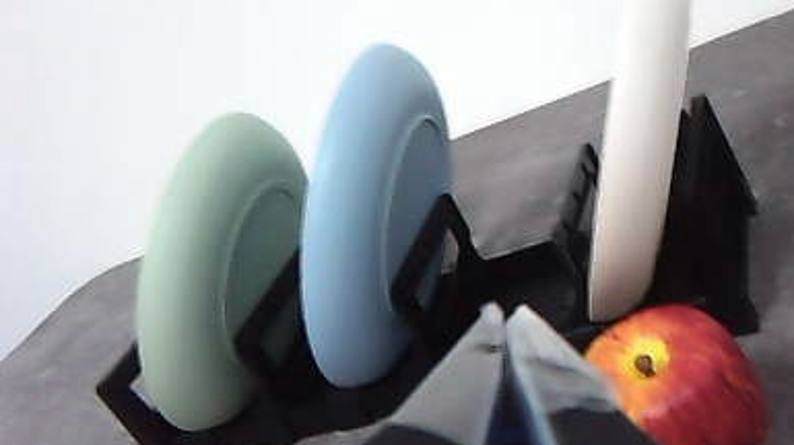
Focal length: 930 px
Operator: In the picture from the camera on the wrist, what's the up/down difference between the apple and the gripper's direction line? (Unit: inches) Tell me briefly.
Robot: Looks like 5.3 in down.
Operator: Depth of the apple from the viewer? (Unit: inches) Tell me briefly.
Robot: Maybe 13.9 in.
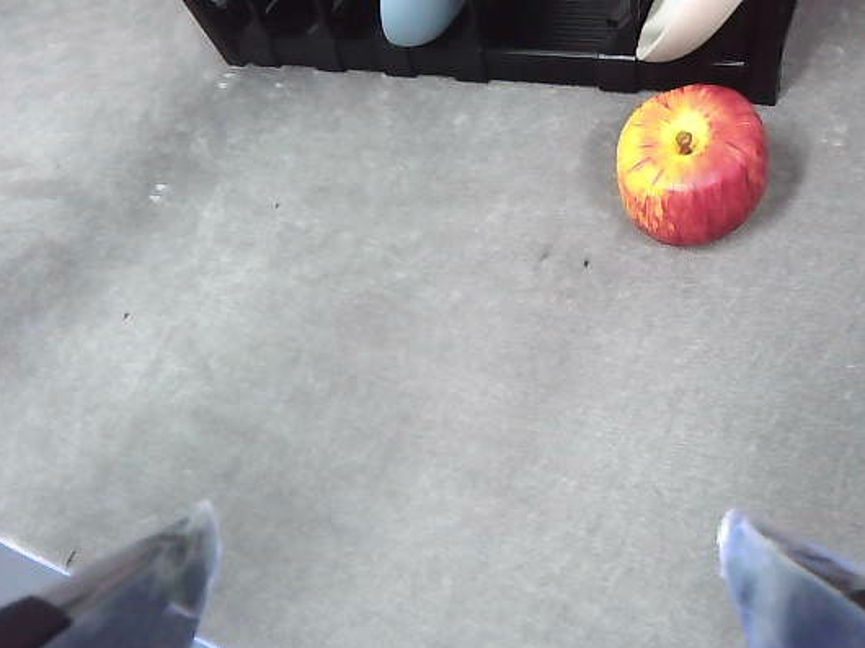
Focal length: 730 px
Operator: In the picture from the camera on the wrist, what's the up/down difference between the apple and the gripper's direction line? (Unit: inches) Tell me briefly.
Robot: Looks like 2.1 in up.
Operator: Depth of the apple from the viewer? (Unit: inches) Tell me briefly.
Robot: Maybe 13.3 in.
